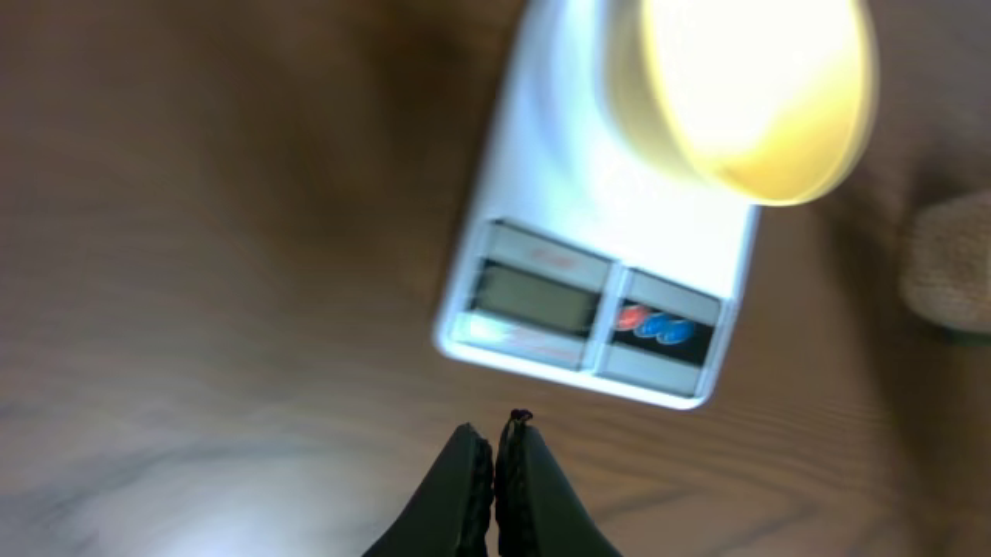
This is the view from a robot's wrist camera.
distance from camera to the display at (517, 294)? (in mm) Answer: 220
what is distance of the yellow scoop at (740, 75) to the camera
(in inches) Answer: 9.3
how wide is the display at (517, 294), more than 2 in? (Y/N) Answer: N
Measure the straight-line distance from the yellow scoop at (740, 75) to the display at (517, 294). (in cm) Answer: 14.8
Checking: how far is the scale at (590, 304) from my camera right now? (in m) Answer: 0.234
